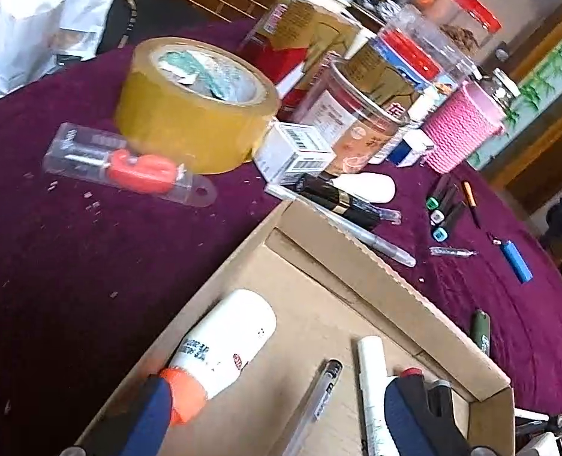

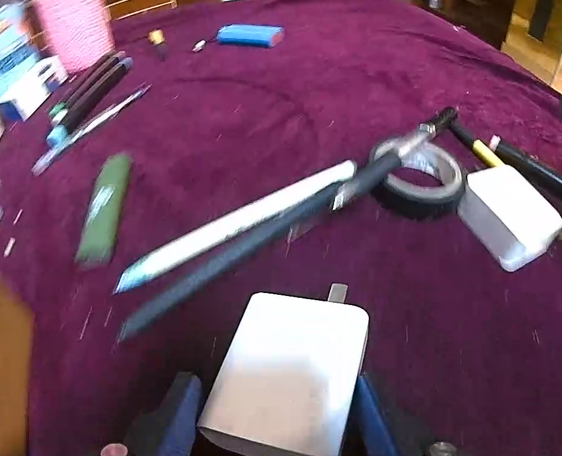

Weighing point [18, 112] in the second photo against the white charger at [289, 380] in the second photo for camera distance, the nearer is the white charger at [289, 380] in the second photo.
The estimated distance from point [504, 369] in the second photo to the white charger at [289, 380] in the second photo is 10.2 centimeters.
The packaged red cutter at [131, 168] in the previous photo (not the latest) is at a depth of 19.6 centimeters.
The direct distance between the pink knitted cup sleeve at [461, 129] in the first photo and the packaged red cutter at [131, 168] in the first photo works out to 43.8 centimeters.
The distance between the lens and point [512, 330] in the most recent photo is 14.6 centimeters.
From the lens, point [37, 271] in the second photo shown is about 18.0 centimeters away.
